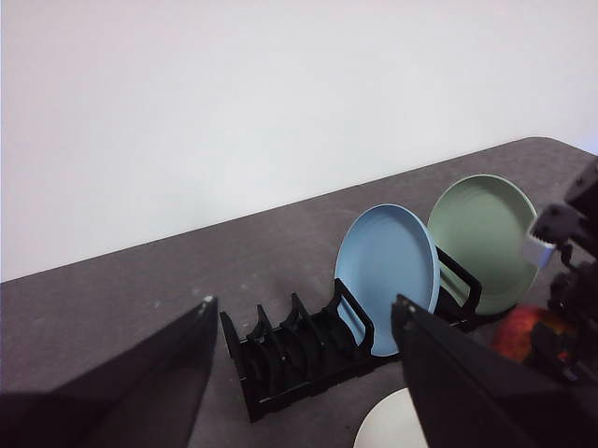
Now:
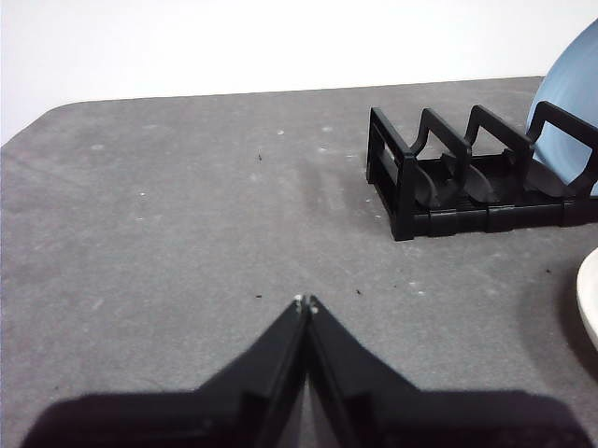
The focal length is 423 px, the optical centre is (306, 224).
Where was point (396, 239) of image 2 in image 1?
[251, 421]
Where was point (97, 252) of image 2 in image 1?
out of view
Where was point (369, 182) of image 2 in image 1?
[231, 358]
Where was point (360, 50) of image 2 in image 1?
[214, 196]
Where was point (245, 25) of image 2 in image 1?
[108, 200]
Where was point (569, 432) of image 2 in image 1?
on the gripper
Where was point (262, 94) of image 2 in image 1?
[136, 250]
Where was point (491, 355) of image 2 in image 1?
out of view
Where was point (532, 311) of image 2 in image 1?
out of view
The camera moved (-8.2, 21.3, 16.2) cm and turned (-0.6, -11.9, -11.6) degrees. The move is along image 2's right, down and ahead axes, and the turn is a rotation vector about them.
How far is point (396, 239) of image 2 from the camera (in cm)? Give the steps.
In image 1: (251, 421)
Lens distortion: small
With the camera's turn undone = (251, 421) rotated by (0.6, 11.9, 11.6) degrees = (301, 407)
Shift in y = 407 - 239 = 168 px
Pixels from centre = 407 - 224 = 183 px
Depth = (focal length · move down - pixels from centre · move ahead) / shift = (423 · 21.3 - 183 · 16.2) / 168 = (9009.9 - 2964.6) / 168 = 6045.3 / 168 = 36.0 cm
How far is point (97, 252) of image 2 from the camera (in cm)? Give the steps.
In image 1: out of view, so can't triangulate
Depth ≈ 35.8 cm
